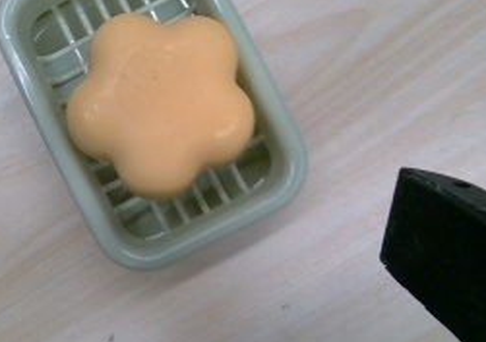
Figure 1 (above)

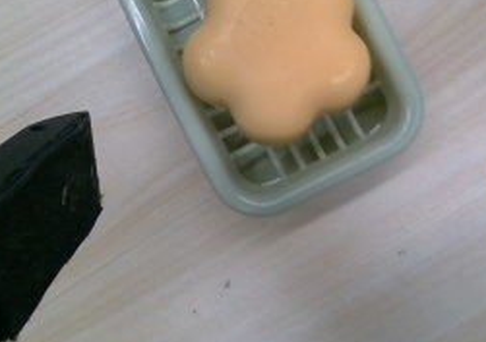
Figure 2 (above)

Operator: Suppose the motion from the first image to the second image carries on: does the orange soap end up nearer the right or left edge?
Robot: Right
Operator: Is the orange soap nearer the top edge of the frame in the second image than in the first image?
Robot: Yes
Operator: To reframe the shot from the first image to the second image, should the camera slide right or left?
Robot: Left
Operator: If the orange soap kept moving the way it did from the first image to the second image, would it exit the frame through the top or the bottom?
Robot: The top
